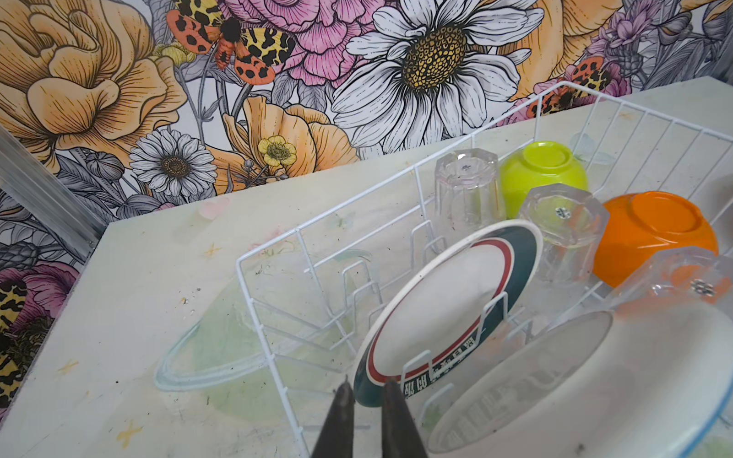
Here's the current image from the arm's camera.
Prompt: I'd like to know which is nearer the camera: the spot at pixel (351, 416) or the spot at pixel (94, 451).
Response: The spot at pixel (351, 416)

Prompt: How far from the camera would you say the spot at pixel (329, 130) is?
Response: 0.520 m

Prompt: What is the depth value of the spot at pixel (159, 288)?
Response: 0.425 m

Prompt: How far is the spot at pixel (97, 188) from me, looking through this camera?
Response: 0.516 m

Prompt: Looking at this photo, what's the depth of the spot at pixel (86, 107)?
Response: 0.434 m

